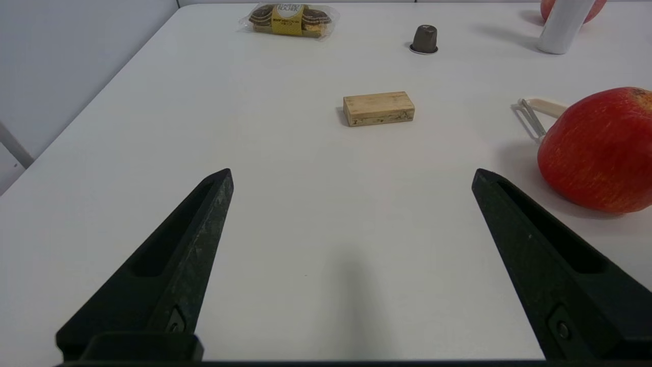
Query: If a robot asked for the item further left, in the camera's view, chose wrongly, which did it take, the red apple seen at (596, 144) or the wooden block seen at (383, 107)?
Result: The red apple.
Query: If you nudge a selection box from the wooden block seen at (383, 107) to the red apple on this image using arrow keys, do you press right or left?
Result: Right.
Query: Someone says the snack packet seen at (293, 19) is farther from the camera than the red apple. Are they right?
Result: Yes.
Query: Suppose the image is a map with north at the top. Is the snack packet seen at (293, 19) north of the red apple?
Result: Yes.
